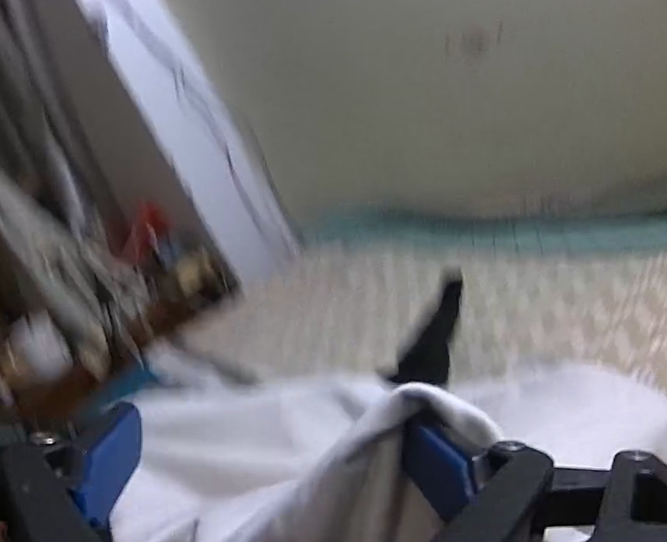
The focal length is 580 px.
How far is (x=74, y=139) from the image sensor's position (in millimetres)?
1241

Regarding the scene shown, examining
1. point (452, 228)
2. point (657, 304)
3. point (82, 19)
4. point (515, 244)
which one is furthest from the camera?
point (82, 19)

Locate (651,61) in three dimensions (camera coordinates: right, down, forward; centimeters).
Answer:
(31.9, -20.3, 48.2)

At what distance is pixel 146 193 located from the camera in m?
1.163

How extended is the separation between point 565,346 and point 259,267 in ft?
2.488

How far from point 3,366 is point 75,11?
2.275 feet

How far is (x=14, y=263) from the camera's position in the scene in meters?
0.935

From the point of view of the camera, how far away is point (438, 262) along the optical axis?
697mm

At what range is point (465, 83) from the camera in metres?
0.669

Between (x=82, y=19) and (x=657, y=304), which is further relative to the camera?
(x=82, y=19)

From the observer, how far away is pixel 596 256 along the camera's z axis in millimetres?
519

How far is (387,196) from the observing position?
2.942 feet

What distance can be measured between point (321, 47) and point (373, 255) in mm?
311

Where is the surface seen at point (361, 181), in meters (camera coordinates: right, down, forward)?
(0.046, -0.144, 0.920)

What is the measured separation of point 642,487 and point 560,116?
595mm

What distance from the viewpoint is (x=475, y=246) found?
68.1cm

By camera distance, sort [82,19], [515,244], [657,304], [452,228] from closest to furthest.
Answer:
[657,304]
[515,244]
[452,228]
[82,19]

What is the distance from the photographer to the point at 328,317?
2.330 feet

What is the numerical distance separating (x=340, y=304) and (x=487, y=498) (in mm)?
651

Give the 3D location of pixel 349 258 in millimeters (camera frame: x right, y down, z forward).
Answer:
(23, -19, 861)

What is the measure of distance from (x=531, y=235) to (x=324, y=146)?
1.360 feet

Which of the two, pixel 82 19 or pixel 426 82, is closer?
pixel 426 82

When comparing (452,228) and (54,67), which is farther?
(54,67)
